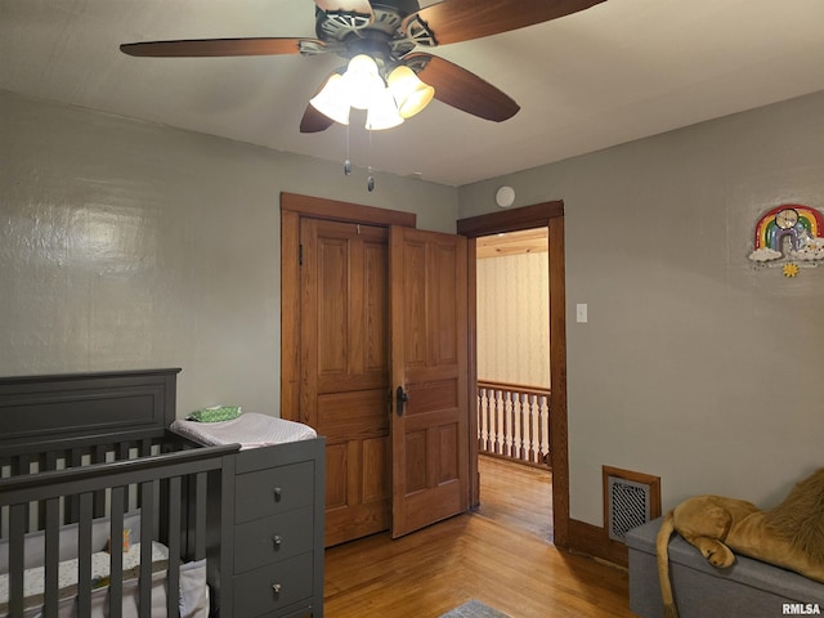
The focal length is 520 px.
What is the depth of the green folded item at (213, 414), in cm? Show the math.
Opposite edges: (185, 418), (242, 411)
Actual size ≈ 28.0 cm
Size in the image = √((242 - 185)² + (418 - 411)²) = 57 px
Distance from the camera = focal length · actual size / size in the image = 520 · 28.0 / 57 = 255.4 cm
